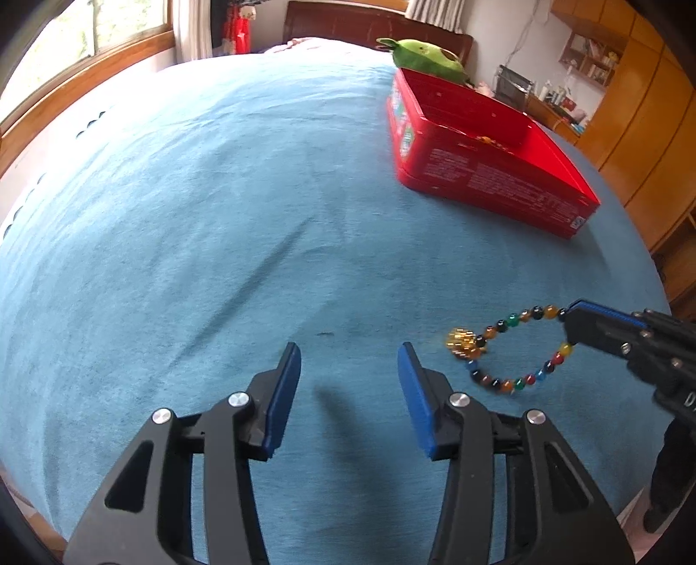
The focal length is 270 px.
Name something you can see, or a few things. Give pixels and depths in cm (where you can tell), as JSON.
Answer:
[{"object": "bracelet", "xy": [513, 348]}, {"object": "red box", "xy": [492, 174], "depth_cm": 20.1}, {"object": "blue bedspread", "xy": [218, 217], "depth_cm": 17.5}]

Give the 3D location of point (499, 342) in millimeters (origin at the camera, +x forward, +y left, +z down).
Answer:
(163, -105, 40)

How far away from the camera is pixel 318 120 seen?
0.892ft

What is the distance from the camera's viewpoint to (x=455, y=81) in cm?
44.9

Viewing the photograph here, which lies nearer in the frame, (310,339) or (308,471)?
(308,471)

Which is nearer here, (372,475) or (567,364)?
(372,475)

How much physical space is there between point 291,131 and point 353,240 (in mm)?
164

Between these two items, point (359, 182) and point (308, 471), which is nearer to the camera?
point (308, 471)

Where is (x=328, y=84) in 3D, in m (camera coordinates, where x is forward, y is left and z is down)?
(0.355, 0.035, -0.338)

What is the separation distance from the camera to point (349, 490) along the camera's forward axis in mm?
106

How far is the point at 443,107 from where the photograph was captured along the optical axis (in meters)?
0.331

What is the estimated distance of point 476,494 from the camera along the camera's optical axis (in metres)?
0.040

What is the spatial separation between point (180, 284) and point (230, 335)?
0.166 feet

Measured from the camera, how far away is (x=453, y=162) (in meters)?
0.197

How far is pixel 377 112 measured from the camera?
309 mm

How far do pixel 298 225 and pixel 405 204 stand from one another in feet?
0.302

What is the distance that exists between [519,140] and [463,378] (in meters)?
0.434

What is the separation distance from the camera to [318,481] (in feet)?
0.351
